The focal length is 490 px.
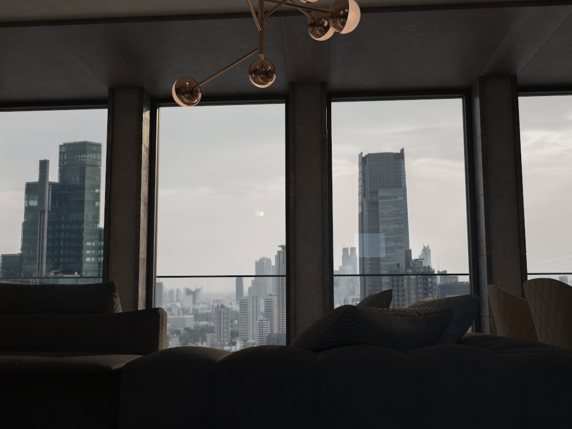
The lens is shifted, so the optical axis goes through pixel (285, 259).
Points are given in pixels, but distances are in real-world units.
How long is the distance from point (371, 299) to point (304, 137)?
3075 millimetres

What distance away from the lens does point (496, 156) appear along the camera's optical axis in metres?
4.92

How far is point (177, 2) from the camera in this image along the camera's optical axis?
151 inches

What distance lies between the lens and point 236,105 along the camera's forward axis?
213 inches

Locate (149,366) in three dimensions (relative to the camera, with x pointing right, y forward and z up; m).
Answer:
(-0.29, 1.05, -0.23)

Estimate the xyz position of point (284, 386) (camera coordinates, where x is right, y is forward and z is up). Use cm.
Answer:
(0, 102, -26)

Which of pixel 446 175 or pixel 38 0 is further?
pixel 446 175

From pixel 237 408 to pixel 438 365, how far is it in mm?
423

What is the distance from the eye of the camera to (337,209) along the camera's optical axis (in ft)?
17.2

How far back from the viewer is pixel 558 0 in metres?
3.81

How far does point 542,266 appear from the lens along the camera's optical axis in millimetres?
5045

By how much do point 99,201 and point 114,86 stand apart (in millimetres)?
1221

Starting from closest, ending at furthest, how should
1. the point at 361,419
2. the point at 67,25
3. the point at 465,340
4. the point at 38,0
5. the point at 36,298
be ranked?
the point at 361,419, the point at 36,298, the point at 465,340, the point at 38,0, the point at 67,25

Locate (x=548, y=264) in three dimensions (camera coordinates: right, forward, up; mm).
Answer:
(2683, 5046, -49)

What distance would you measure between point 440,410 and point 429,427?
4 centimetres

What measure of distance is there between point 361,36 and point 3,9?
2913 mm

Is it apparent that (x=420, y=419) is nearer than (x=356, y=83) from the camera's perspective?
Yes

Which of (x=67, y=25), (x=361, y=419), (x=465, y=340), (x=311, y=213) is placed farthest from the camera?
(x=311, y=213)

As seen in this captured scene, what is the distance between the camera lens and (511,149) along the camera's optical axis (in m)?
4.91

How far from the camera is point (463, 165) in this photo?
5197mm

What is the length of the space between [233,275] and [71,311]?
3.87m

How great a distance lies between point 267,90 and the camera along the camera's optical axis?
17.3 ft
